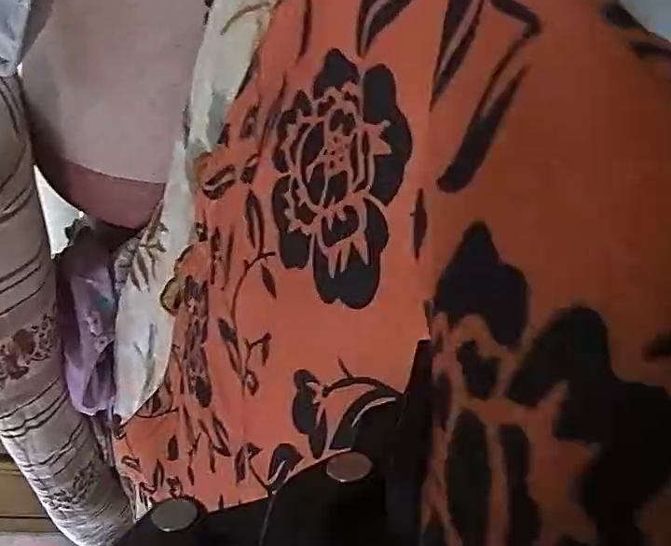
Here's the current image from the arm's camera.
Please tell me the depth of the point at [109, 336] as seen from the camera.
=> Around 64.4 cm.
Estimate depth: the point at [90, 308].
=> Around 62.1 cm.
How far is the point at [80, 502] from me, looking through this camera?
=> Around 76.0 cm.
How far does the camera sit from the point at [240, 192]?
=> Around 23.2 cm.
